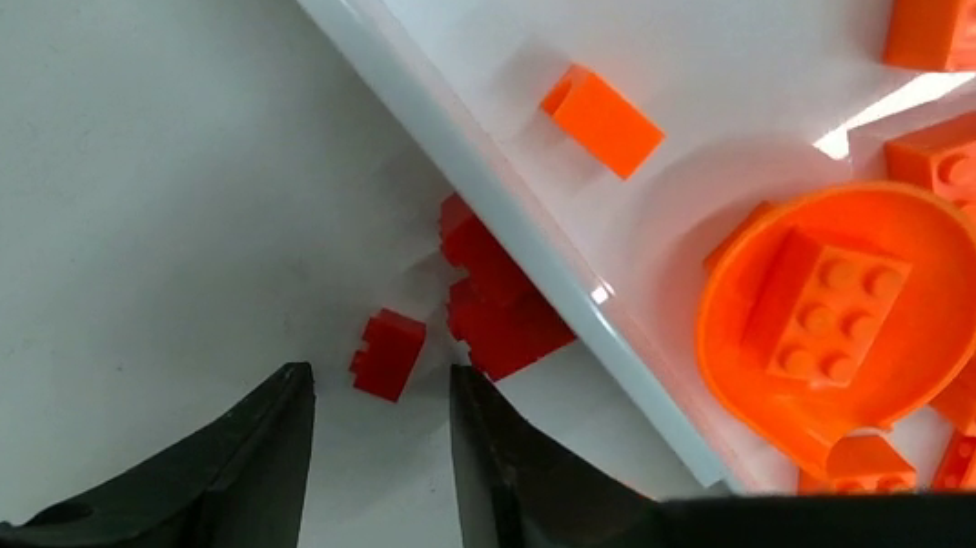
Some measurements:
(1) With image x growing to the right, if the target is the small orange lego located at (x=583, y=104) and the gripper is at the small orange brick located at (x=829, y=295), is the error (target x minus gripper x) negative or positive? Format: JSON
Solution: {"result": "negative"}
(2) Going straight to the small orange lego located at (x=583, y=104) from the small orange brick located at (x=829, y=295), does the wrist move toward the image's right or left side? Format: JSON
Solution: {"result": "left"}
(3) To set a sponge in the opposite half of the image from the part of the white tray located at (x=736, y=19), should the robot put it in the left or right half? Format: JSON
Solution: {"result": "left"}
